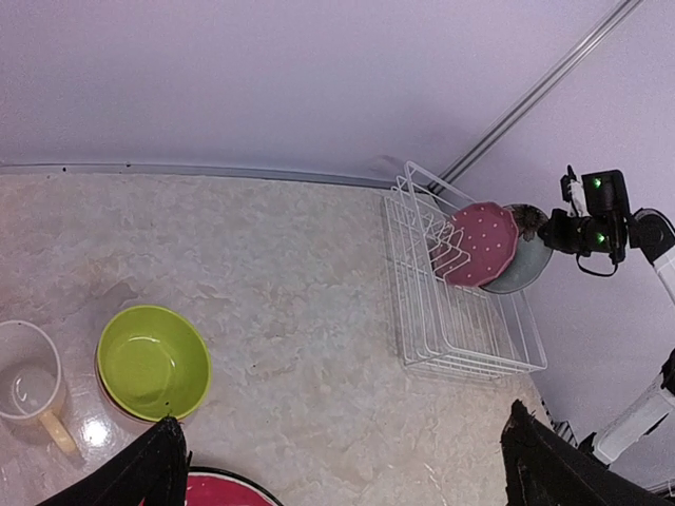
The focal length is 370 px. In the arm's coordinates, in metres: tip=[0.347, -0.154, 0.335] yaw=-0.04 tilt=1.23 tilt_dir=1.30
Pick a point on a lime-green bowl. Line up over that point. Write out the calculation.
Lime-green bowl: at (153, 363)
Where the gripper would land: (169, 483)
Gap right in the image ~ -0.041 m
Gap up in the image ~ 0.115 m
Image right, in the arm's axes = (cos(yaw), sin(yaw)) = (cos(-0.04), sin(-0.04)) = (0.999, -0.040)
Image up, in the arm's axes = (-sin(yaw), cos(yaw)) = (0.040, 0.999)
Move = gap right * image right + gap up * image up = -0.041 * (0.999, -0.040) + 0.115 * (0.040, 0.999) = (-0.036, 0.117) m
Goal = tip + move = (0.347, -0.154) + (-0.036, 0.117) = (0.311, -0.037) m
Distance to move = sqrt((-0.036)**2 + 0.117**2) = 0.122 m
Lined up to begin with (within 0.02 m)? 0.122 >= 0.02, so no
